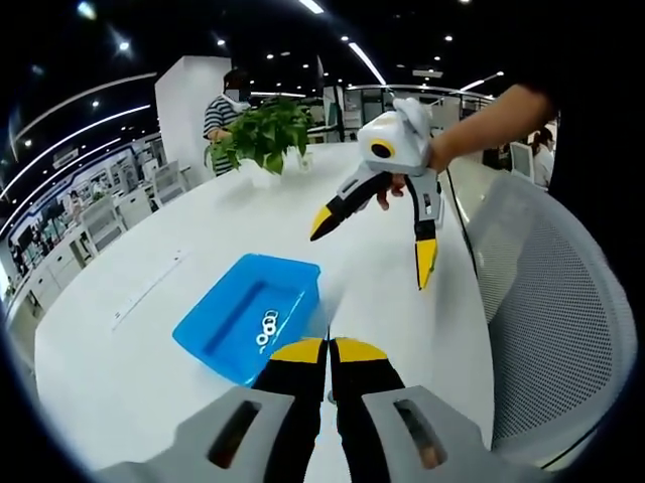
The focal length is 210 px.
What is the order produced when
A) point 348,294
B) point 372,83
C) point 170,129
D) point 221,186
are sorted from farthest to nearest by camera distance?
point 372,83
point 170,129
point 221,186
point 348,294

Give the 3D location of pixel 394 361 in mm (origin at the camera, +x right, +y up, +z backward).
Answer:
(71, -126, -193)

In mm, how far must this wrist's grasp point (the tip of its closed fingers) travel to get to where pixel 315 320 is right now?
144

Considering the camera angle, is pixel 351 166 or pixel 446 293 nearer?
pixel 446 293

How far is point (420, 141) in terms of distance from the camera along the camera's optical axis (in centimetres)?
19.5

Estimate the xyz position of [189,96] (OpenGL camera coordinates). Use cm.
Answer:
(-199.4, 213.4, -205.0)

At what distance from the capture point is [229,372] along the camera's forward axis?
153 millimetres

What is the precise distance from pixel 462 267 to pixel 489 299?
0.087m

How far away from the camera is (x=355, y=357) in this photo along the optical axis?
0.276 feet

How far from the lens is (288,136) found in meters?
0.625

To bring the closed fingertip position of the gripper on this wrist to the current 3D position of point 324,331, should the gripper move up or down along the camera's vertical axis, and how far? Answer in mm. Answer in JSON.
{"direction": "down", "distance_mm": 47}

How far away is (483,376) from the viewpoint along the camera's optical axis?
0.147 meters

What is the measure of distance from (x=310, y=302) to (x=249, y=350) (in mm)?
97

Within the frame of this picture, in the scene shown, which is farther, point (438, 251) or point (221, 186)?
point (221, 186)

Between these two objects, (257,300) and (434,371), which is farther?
(257,300)

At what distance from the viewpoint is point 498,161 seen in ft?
11.397

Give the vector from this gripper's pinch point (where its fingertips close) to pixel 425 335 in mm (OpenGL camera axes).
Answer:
(111, -50, -97)

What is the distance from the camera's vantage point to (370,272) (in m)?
0.319

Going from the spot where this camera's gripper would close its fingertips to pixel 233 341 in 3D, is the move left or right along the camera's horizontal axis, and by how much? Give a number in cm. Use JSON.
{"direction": "left", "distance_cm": 12.1}

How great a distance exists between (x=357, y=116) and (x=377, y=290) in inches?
251.30

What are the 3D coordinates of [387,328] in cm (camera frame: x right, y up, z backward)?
(7.1, -10.2, -23.1)

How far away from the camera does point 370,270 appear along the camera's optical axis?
0.324 m

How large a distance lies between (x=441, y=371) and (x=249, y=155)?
0.702 meters

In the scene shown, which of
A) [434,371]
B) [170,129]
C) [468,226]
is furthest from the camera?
[170,129]

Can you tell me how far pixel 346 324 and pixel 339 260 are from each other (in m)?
0.129

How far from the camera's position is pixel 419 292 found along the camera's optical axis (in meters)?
0.271

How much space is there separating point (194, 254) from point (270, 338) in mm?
311
